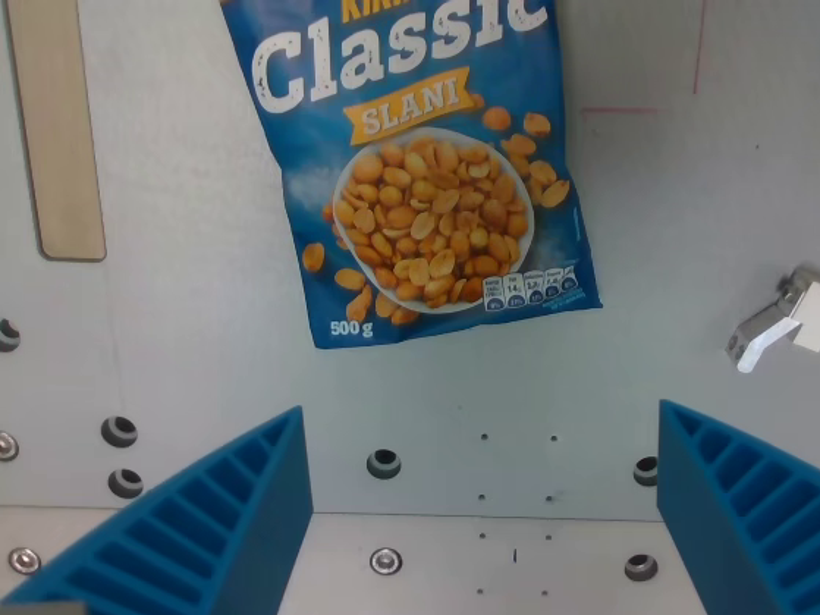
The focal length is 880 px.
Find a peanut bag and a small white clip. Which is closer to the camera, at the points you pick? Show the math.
Peanut bag: at (426, 178), depth ≈ 36.3 cm
Small white clip: at (788, 320), depth ≈ 40.6 cm
Comparison: 36.3 < 40.6
Closer: peanut bag
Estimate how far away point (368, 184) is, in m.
0.367
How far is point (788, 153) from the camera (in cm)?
39.3
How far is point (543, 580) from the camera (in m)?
0.473
